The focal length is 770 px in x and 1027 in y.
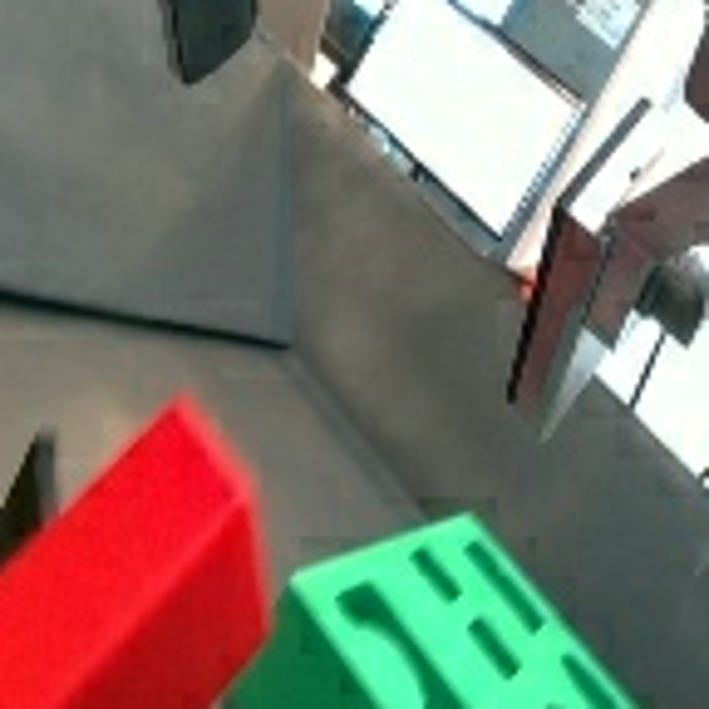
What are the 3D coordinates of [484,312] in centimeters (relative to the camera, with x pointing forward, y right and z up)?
(61.4, 10.3, 2.5)

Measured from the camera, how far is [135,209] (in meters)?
0.492

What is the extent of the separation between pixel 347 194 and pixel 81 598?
0.553 metres

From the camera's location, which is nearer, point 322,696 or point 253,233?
point 322,696

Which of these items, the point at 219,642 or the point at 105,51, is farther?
the point at 105,51

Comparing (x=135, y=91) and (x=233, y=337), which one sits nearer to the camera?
(x=135, y=91)

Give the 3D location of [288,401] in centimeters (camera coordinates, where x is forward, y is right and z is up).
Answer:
(57.6, -5.0, -2.6)

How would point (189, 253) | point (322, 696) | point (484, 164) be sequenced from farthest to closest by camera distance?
point (484, 164)
point (189, 253)
point (322, 696)

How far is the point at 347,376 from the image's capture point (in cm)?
63.8

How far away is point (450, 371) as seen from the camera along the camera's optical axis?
2.012 feet

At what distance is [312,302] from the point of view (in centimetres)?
66.1

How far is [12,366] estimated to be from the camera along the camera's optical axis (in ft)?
1.202

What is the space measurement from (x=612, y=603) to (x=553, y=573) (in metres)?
0.042

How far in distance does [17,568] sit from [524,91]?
7.816 ft

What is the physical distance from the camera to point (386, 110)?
2.494 meters

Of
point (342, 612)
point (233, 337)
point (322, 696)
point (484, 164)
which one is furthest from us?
point (484, 164)

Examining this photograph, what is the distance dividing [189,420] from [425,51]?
244.2 centimetres

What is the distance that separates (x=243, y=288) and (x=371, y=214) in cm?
12.8

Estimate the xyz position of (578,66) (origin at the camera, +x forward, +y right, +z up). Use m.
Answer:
(4.339, 1.255, 1.217)

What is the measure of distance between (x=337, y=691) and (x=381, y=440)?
1.095 feet

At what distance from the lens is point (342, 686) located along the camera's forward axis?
28.8 cm

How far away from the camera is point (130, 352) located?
17.98 inches

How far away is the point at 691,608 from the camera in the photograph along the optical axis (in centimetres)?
53.5
